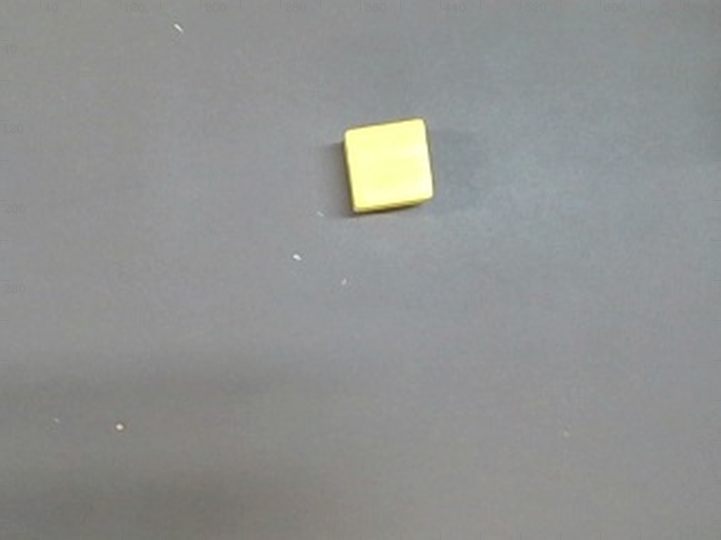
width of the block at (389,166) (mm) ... 55
